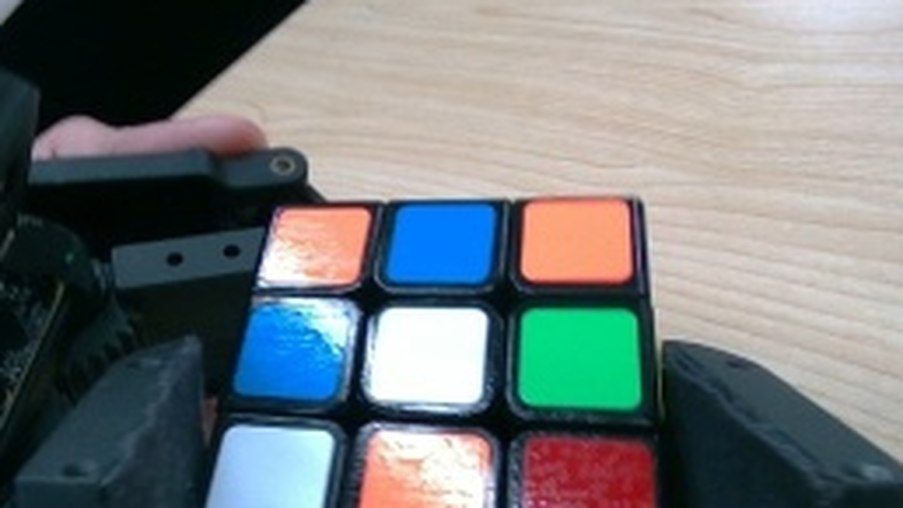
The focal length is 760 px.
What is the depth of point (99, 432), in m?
0.070
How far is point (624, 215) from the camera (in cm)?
9.8
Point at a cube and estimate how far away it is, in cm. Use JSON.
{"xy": [439, 401], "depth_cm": 8.9}
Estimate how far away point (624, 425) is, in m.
0.084
